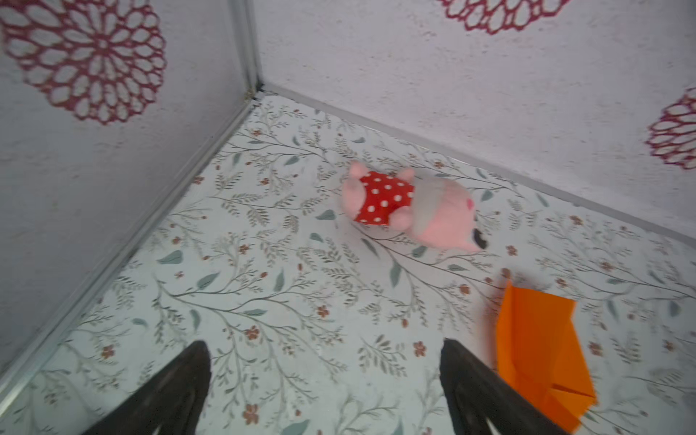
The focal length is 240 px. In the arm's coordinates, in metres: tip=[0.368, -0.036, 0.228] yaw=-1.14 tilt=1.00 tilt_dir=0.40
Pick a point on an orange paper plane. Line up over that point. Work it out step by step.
Orange paper plane: at (542, 366)
Where the gripper would land: (313, 364)
Error right in the picture ~ 0.252 m
Error up in the picture ~ -0.003 m
Picture right, in the arm's axes = (cos(yaw), sin(yaw)) = (cos(-1.14), sin(-1.14)) = (0.418, -0.909)
Picture up, in the arm's axes = (-sin(yaw), cos(yaw)) = (0.909, 0.418)
Move = error right * picture right + error up * picture up = 0.252 * (0.418, -0.909) + (-0.003) * (0.909, 0.418) = (0.103, -0.230) m
Target = tip + move = (0.368, -0.036) + (0.103, -0.230) = (0.471, -0.266) m
Length of the move = sqrt(0.103**2 + (-0.230)**2) = 0.252 m
Lined up to begin with (within 0.02 m)? 0.252 >= 0.02, so no
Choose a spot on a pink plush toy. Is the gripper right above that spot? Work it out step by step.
Pink plush toy: at (431, 209)
Where the gripper would land: (313, 364)
Error right in the picture ~ 0.141 m
Error up in the picture ~ 0.155 m
Picture right, in the arm's axes = (cos(yaw), sin(yaw)) = (cos(-1.14), sin(-1.14)) = (0.418, -0.909)
Picture up, in the arm's axes = (-sin(yaw), cos(yaw)) = (0.909, 0.418)
Move = error right * picture right + error up * picture up = 0.141 * (0.418, -0.909) + 0.155 * (0.909, 0.418) = (0.200, -0.063) m
Target = tip + move = (0.368, -0.036) + (0.200, -0.063) = (0.568, -0.099) m
Length of the move = sqrt(0.200**2 + (-0.063)**2) = 0.210 m
Lined up (within 0.02 m)? 0.210 >= 0.02, so no
